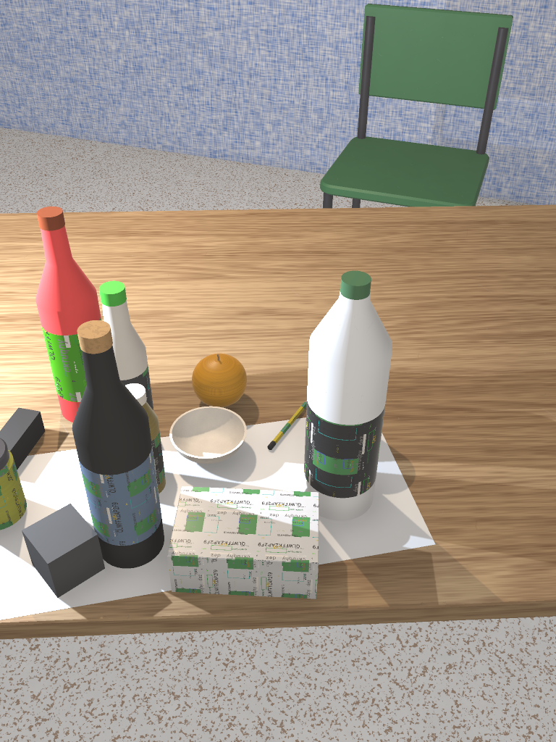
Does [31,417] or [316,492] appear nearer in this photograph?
[316,492]

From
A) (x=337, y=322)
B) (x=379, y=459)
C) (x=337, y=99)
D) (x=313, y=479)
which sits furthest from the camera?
(x=337, y=99)

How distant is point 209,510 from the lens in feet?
2.661

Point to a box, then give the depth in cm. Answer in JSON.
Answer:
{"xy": [245, 543], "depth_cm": 77.6}

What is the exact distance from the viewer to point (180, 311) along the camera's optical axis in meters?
1.241

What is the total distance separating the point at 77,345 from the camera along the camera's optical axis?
93.6cm

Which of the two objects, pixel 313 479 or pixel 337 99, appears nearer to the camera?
pixel 313 479

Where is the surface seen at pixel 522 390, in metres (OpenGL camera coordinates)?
(0.361, -0.029, -1.080)

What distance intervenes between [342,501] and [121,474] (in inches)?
10.66

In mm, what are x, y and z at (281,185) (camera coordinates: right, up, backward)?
(14, 808, -3178)

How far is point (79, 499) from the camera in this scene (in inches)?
35.65

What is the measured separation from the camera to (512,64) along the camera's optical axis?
276.2 cm

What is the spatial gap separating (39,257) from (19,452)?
0.559 metres

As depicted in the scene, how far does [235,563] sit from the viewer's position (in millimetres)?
763

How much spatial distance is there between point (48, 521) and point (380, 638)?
34.50 inches

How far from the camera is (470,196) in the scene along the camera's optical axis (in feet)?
6.607

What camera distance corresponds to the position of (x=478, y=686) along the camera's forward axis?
137.6 cm

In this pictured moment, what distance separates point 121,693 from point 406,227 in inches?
41.77
